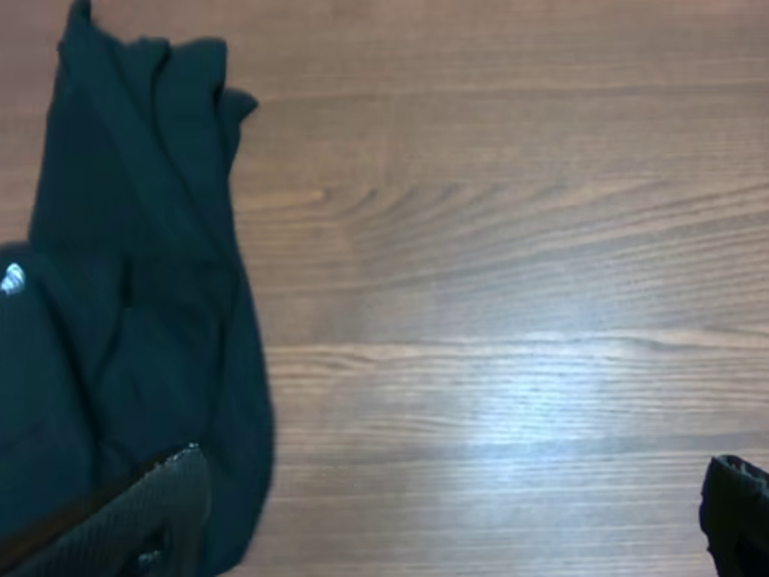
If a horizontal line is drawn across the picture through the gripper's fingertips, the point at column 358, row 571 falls below it.
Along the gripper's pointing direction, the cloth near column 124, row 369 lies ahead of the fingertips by 202 mm.
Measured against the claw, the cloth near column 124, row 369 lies left.
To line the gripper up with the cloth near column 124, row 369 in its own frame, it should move 214 mm left and 118 mm down.
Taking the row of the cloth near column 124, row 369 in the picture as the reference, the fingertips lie below it.
